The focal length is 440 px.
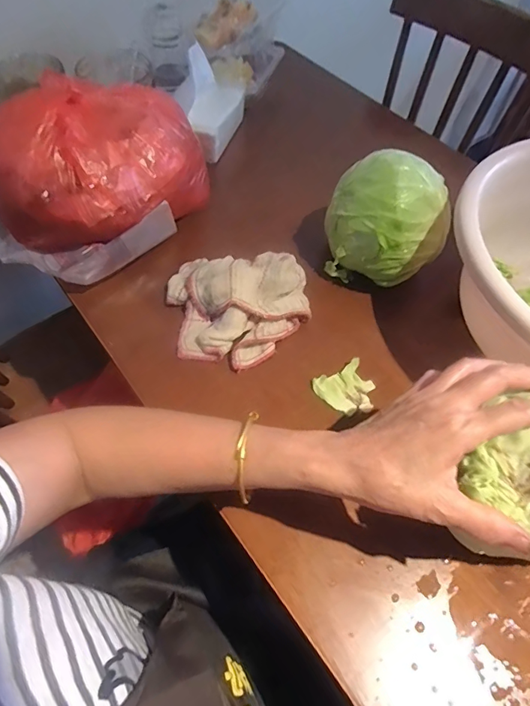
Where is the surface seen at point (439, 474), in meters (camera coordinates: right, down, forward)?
(0.108, 0.075, 0.269)

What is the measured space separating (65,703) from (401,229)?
43.7cm

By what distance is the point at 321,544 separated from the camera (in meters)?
0.363

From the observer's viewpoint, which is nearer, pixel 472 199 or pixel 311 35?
pixel 472 199

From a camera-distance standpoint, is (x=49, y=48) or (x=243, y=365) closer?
(x=243, y=365)

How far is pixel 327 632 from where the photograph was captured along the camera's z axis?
33.1cm

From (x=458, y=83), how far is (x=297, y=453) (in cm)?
77.2

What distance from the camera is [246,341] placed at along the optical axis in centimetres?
45.4

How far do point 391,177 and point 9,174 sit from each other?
1.249 ft

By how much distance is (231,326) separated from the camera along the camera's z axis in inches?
17.63

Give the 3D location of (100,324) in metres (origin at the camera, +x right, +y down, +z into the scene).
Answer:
(-0.198, -0.034, 0.527)

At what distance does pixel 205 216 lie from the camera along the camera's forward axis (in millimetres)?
581

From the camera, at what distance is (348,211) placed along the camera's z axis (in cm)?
45.3

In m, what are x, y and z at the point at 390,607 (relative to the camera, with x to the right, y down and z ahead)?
(0.097, 0.198, 0.340)

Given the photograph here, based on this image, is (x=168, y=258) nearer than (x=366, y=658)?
No

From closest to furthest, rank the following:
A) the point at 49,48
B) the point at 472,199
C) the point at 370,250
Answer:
the point at 472,199 < the point at 370,250 < the point at 49,48

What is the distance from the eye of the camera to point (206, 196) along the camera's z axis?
558 mm

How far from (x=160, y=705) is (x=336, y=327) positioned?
0.349m

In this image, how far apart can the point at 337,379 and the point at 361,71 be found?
1174 mm

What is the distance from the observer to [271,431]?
1.029ft

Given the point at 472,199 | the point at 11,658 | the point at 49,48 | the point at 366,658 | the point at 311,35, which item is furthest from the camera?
the point at 311,35

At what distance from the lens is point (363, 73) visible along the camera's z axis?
1.251 m

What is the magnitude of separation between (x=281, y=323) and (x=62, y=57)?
470 millimetres
